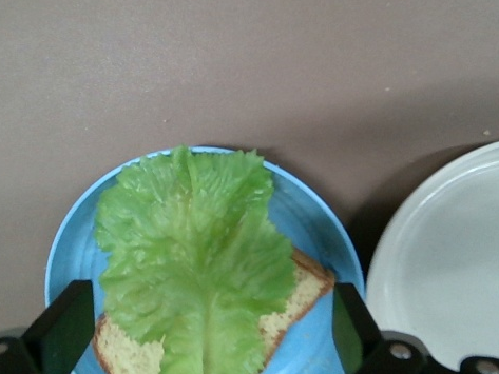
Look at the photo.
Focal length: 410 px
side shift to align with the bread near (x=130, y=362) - left: 6 cm
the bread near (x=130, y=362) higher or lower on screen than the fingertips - lower
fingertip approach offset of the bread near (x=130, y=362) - 9 cm
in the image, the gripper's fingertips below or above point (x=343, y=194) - below
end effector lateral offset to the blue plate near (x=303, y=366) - right: 5 cm
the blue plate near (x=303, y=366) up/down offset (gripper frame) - down: 10 cm
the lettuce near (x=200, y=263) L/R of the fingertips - left
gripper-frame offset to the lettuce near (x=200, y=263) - left: 1 cm, then down: 2 cm, then forward: 8 cm
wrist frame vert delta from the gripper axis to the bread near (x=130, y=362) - down: 9 cm
